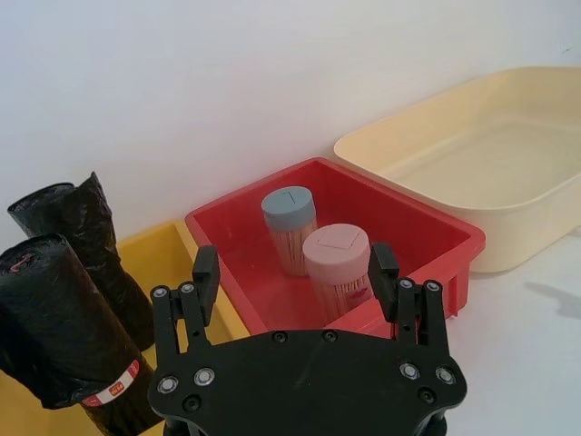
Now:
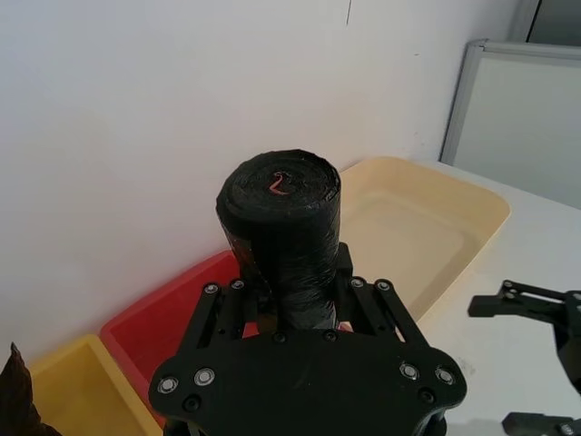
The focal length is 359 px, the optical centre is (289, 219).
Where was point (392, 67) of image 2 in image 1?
out of view
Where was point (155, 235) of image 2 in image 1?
[238, 132]
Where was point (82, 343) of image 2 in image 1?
[169, 224]
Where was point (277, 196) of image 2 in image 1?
moved
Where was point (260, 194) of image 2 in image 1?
moved
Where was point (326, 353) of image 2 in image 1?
on the gripper
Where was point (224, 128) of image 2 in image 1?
[304, 22]
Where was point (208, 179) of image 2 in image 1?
[289, 78]
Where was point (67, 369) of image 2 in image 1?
[158, 246]
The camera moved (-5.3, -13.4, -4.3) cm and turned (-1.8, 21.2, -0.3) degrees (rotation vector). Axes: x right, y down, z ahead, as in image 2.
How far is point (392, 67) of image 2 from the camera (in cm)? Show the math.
Match in image 1: out of view, so can't triangulate
Depth ≈ 65.9 cm
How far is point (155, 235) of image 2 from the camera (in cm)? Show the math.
Match in image 1: (238, 132)
Lens distortion: small
With the camera's turn undone = (238, 132) rotated by (1.8, -21.2, 0.3) degrees = (87, 106)
Disparity in y = 106 − 235 = -129 px
Pixels from centre = 106 − 219 = -113 px
Depth = (focal length × move down − pixels from centre × move ahead) ÷ disparity = (359 × (-13.4) − (-113) × (-4.3)) ÷ (-129) = (-4810.6 − 485.9) ÷ (-129) = -5296.5 ÷ (-129) = 41.1 cm
